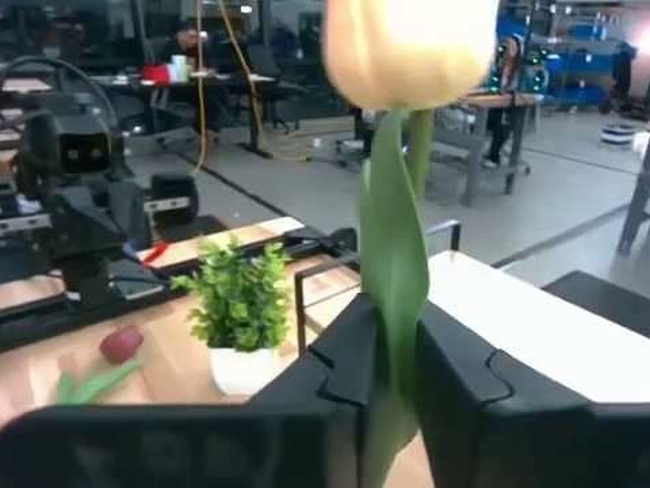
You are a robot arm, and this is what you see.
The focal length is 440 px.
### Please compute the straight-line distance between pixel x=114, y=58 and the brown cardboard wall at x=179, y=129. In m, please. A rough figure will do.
Brown cardboard wall not visible.

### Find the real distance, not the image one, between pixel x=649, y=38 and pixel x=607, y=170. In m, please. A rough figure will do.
2.1m.

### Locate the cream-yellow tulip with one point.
x=409, y=54

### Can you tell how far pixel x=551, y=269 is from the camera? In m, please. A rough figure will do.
2.4m.

